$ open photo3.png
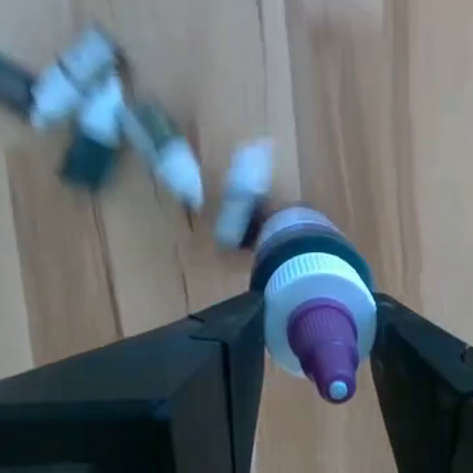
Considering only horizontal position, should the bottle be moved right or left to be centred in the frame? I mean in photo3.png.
right
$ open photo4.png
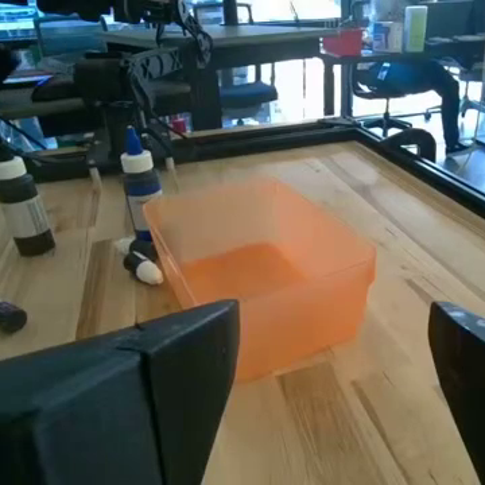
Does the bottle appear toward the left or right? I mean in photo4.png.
left
